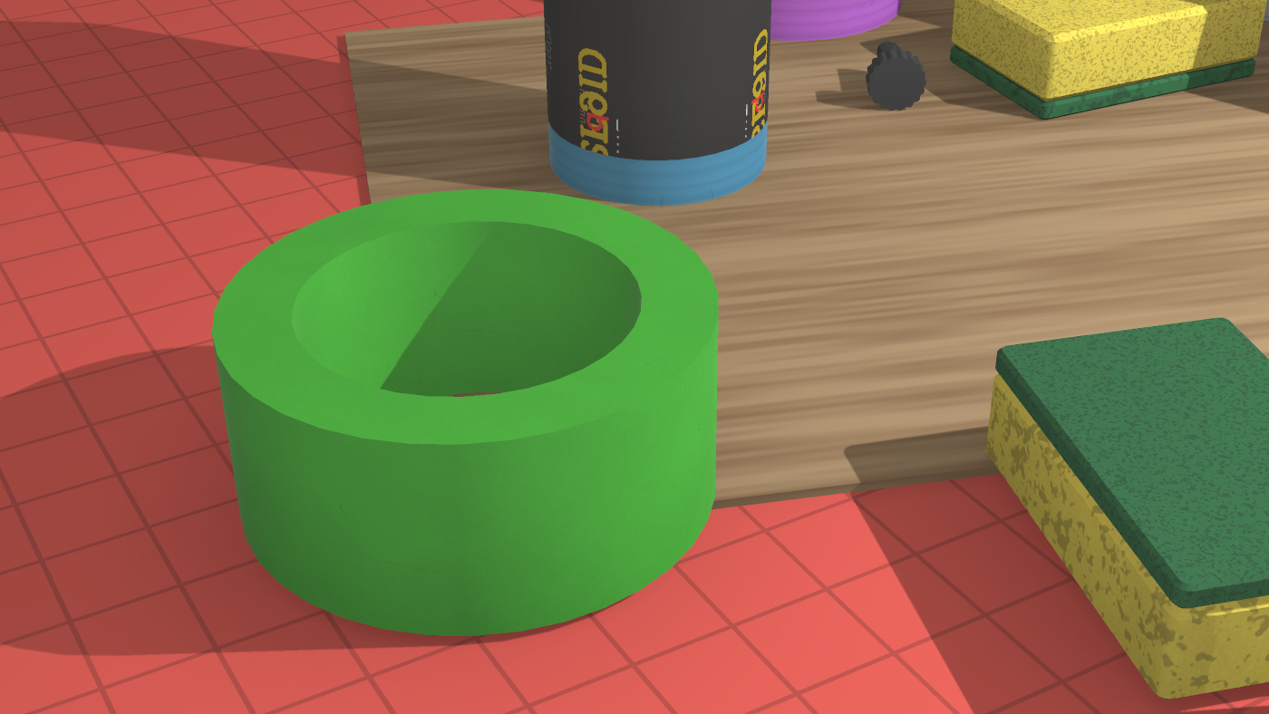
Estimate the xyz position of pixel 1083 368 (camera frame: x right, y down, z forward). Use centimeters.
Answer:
(10.0, 0.3, 40.0)

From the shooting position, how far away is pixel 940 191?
0.54 m

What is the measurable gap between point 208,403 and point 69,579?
0.234 ft

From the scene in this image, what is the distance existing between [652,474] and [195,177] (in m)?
0.25

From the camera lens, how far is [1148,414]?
384 millimetres

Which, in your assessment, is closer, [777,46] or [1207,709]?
[1207,709]

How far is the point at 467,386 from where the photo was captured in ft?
1.47

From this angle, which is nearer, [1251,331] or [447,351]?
[447,351]

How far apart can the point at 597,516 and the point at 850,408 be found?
10.0cm

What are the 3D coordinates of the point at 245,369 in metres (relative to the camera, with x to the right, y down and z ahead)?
(-0.080, 0.003, 0.369)

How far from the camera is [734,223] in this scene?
525 mm

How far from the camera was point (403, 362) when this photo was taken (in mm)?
438

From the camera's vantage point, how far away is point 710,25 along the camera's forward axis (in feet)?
1.67

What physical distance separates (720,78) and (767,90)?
0.096 ft

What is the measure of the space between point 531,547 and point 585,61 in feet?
0.66

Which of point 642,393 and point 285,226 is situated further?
point 285,226

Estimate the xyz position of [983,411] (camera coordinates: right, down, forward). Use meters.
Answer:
(0.085, 0.013, 0.440)

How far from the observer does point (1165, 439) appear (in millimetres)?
376

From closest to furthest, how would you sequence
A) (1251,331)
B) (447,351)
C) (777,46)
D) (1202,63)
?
(447,351) → (1251,331) → (1202,63) → (777,46)

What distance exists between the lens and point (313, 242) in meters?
0.42

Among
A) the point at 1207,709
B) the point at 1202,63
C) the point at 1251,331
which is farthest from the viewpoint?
the point at 1202,63

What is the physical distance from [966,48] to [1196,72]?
7.6cm

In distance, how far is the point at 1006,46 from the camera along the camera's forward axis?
1.943ft
